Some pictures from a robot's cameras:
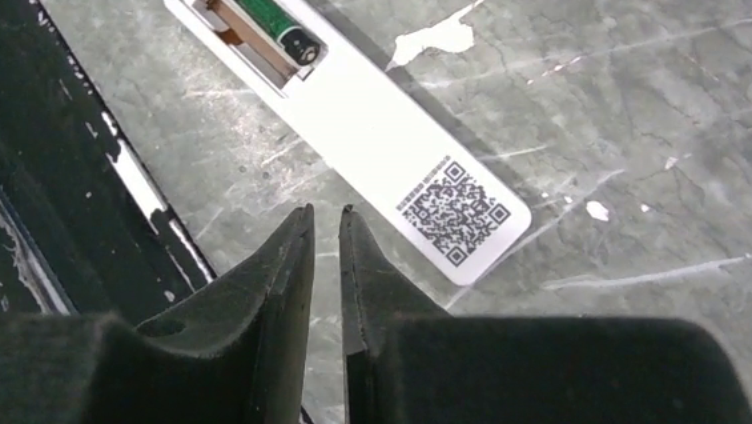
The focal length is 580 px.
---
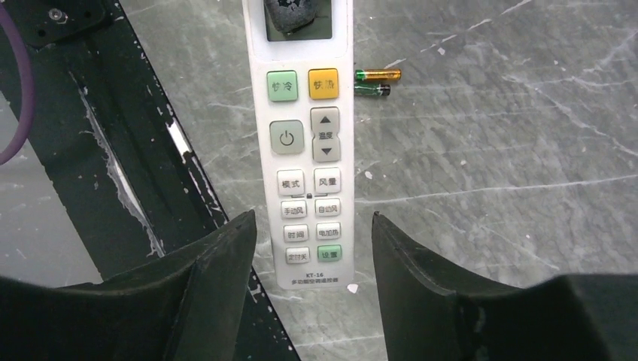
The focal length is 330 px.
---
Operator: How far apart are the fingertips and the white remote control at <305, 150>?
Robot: 4.1 cm.
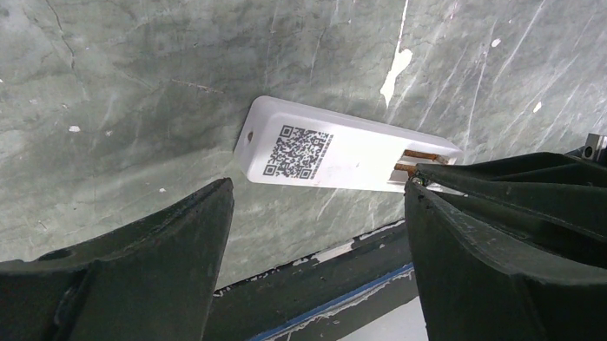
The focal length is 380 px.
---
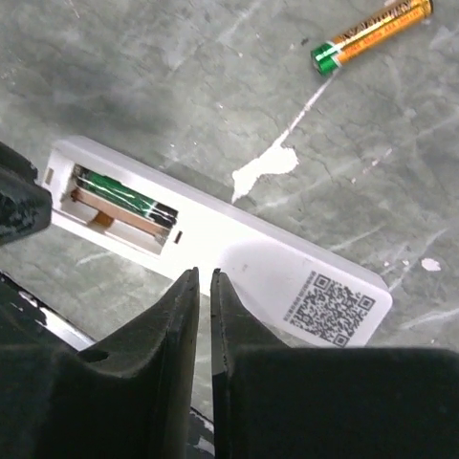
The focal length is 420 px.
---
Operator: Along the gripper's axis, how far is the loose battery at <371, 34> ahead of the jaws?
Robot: 6.4 cm.
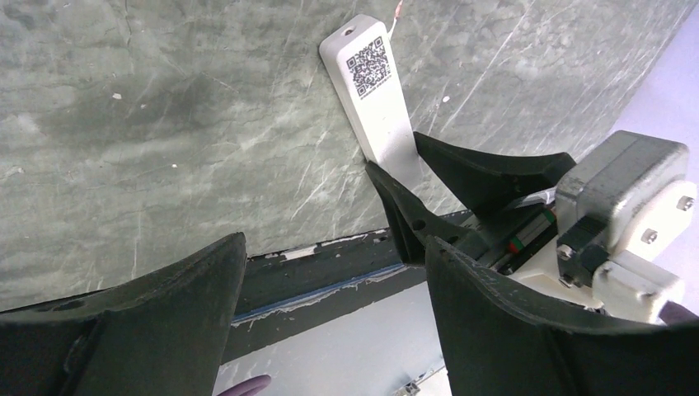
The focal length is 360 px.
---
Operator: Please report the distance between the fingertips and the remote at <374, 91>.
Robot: 10.8 cm.
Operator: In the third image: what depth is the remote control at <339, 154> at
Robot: 18.4 cm.
